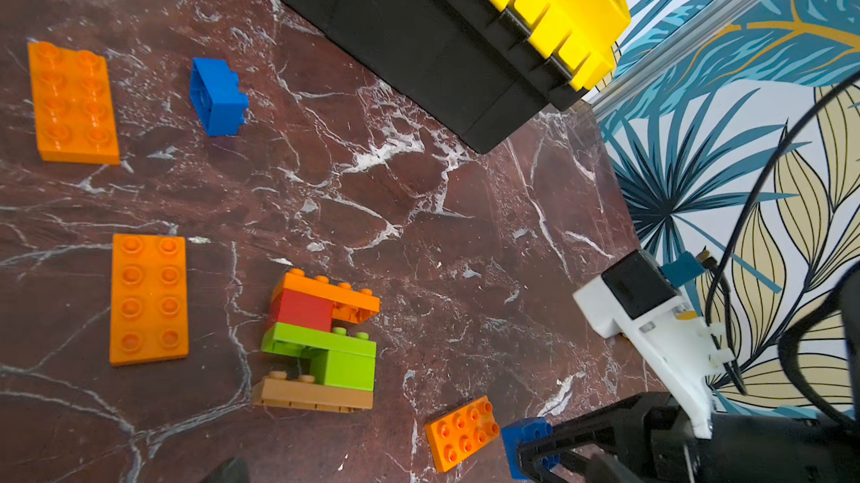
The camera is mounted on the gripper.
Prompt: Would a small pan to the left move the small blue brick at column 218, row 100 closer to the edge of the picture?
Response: no

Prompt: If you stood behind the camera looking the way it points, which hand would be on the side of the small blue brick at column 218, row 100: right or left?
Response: left

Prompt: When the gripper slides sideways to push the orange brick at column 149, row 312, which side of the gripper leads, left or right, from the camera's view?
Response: left

